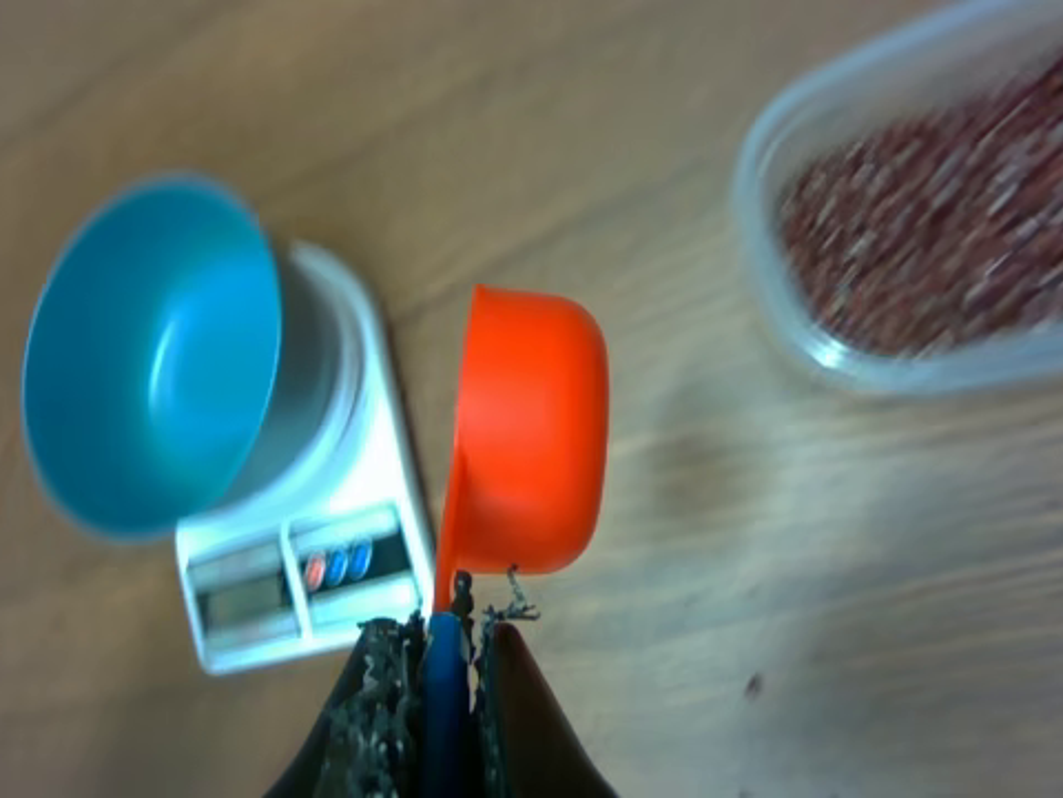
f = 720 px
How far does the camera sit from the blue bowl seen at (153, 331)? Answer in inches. 15.9
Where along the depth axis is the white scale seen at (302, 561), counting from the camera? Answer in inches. 14.7
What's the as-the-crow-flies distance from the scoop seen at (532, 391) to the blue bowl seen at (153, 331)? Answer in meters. 0.331
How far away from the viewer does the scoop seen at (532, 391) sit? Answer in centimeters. 13.4
